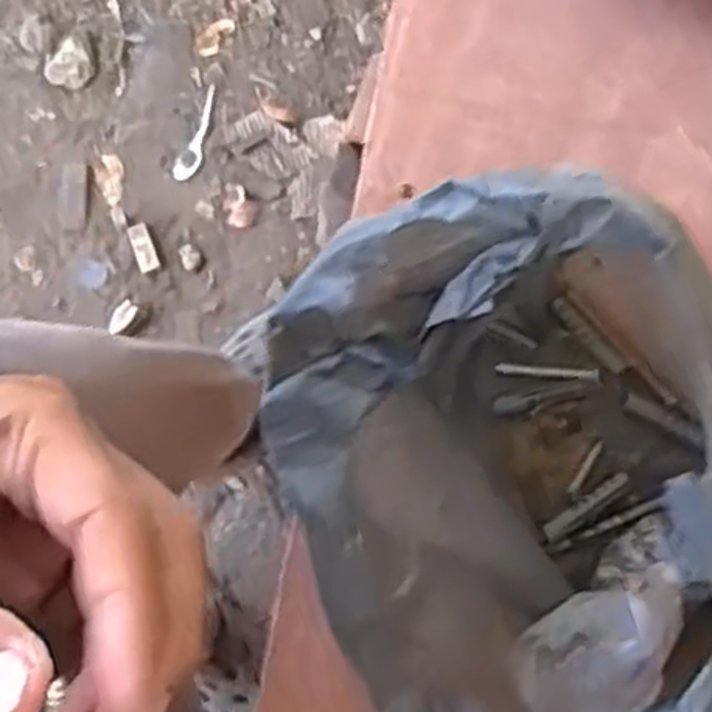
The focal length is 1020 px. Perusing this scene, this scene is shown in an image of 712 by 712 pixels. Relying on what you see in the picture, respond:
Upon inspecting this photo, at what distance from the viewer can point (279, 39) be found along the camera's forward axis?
5.319 ft

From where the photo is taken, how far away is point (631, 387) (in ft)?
1.369

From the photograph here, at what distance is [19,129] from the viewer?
164.6 centimetres

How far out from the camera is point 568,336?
42.1cm

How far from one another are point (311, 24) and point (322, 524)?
4.732 ft

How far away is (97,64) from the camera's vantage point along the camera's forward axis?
1626 mm

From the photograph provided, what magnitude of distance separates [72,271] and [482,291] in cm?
141.8

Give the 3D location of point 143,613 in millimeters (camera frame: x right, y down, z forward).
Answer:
(-44, 52, 224)

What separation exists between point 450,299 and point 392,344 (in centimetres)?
3.2

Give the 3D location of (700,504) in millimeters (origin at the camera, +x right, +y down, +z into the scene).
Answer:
(87, 37, 261)

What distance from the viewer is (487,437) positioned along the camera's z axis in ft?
1.367

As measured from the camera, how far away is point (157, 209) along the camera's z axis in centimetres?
159.4

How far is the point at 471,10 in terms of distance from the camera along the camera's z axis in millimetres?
450

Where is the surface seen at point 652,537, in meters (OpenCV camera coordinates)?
(0.114, 0.068, 0.401)

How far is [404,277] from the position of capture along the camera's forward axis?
257 mm

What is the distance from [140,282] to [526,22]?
119.3 cm
